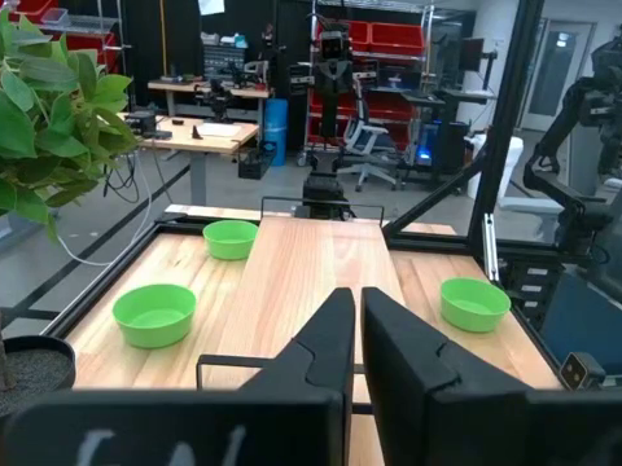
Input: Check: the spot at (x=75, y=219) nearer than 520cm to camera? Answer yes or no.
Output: yes
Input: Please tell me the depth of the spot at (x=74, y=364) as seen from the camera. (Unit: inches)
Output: around 16.9in
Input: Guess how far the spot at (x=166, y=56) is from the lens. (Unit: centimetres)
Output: around 360.3cm
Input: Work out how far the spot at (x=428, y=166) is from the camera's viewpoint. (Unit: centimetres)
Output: around 358.2cm
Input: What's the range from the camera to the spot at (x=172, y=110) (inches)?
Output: around 141.0in
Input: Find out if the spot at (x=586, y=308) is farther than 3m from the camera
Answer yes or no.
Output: no
